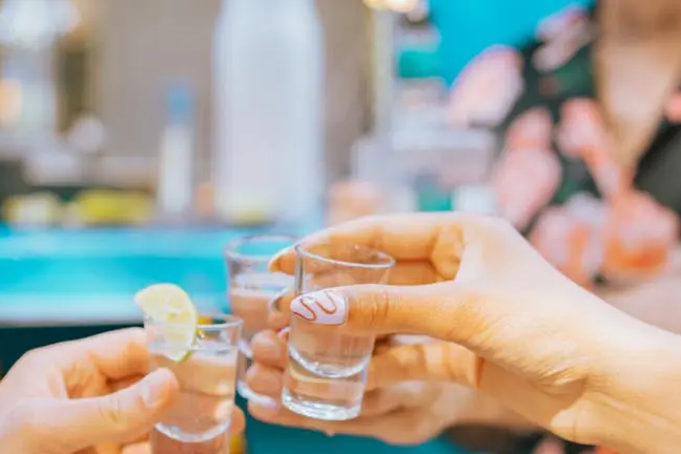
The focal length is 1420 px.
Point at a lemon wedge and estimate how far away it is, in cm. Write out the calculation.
Position in the image: (169, 318)
Edge pixels: (156, 284), (186, 356)
Size in the image = sqrt((186 - 156)^2 + (356 - 284)^2) = 78 px
Physical size ≈ 2.8 cm
Distance = focal length * physical size / size in the image = 1420 * 2.8 / 78 = 51.0 cm
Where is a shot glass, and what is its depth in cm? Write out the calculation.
Position in the image: (328, 346)
Edge pixels: (320, 417), (341, 245)
Size in the image = sqrt((341 - 320)^2 + (417 - 245)^2) = 173 px
Physical size ≈ 6.2 cm
Distance = focal length * physical size / size in the image = 1420 * 6.2 / 173 = 50.9 cm
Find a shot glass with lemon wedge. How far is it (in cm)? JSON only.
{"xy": [198, 380], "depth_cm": 52.1}
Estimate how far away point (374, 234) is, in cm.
52.3
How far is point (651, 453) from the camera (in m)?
0.468
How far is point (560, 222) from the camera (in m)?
0.699
